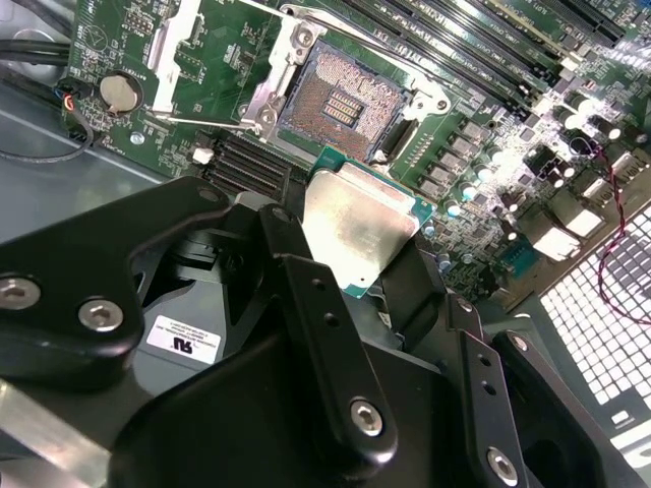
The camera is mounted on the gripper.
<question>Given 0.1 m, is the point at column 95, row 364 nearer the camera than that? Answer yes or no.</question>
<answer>Yes</answer>
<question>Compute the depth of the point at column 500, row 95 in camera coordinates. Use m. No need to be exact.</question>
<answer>Somewhere near 0.22 m.</answer>
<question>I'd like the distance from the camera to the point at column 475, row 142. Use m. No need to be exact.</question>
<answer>I'd say 0.23 m.</answer>
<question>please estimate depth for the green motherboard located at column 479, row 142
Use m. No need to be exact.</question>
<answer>Maybe 0.23 m.</answer>
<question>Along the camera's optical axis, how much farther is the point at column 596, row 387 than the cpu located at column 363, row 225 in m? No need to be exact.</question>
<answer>Approximately 0.05 m.</answer>
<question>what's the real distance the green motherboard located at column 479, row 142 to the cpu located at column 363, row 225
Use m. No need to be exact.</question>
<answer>About 0.12 m apart.</answer>
